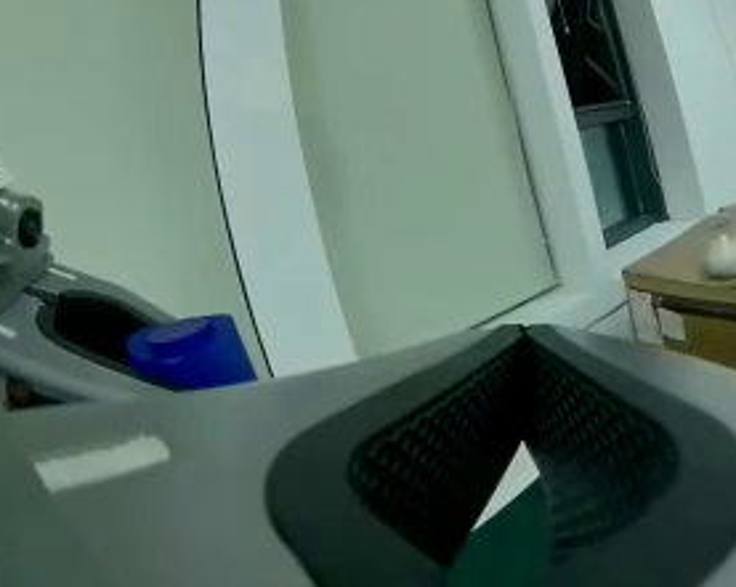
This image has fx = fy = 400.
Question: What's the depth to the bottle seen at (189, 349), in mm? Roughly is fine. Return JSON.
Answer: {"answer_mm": 177}

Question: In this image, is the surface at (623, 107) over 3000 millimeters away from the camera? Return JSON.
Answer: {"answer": false}

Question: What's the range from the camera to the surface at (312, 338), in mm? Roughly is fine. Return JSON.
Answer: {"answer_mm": 1056}

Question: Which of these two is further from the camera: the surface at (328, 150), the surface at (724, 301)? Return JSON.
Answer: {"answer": "surface at (328, 150)"}

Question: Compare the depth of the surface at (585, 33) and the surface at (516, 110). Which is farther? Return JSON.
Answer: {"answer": "surface at (585, 33)"}

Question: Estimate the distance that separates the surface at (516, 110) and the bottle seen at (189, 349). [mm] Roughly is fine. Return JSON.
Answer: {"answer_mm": 1351}

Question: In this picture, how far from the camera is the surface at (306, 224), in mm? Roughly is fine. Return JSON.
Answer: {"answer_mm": 1003}

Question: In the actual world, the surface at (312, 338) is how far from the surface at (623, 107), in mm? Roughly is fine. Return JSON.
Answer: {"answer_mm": 1623}

